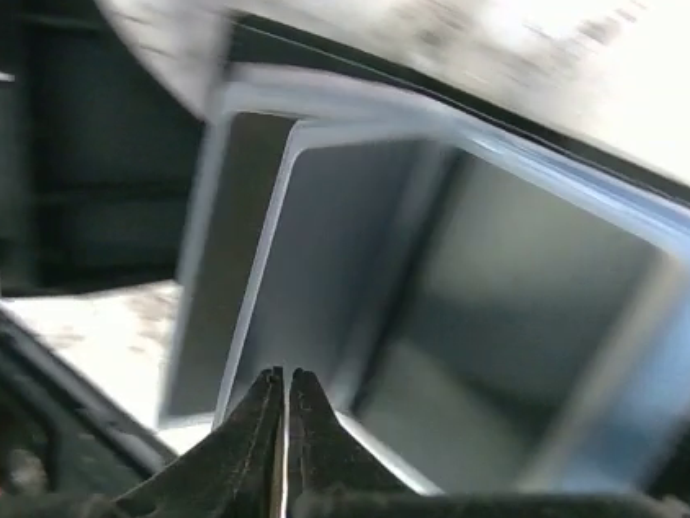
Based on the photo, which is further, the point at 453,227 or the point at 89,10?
the point at 453,227

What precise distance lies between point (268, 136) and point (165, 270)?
0.050m

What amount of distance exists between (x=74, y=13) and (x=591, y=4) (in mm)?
113

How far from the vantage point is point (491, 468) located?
0.561 ft

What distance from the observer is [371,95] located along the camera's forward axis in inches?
6.43

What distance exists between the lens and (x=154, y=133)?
160mm

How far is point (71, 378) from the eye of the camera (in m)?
0.319

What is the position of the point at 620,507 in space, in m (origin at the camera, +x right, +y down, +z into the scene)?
(0.014, 0.013, 0.033)

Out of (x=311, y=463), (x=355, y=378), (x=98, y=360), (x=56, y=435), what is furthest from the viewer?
(x=56, y=435)

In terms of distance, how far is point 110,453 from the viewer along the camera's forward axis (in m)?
0.298

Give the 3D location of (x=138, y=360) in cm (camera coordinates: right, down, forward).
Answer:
(-8.9, 4.3, 26.9)

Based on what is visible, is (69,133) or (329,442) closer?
(329,442)

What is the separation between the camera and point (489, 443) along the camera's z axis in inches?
6.71

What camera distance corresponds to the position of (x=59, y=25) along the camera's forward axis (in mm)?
138

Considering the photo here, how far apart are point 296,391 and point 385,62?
9.5 centimetres

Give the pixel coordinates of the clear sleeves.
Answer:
(507, 281)

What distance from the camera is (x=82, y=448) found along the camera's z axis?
1.022 ft

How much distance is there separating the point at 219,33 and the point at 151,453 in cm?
18.6
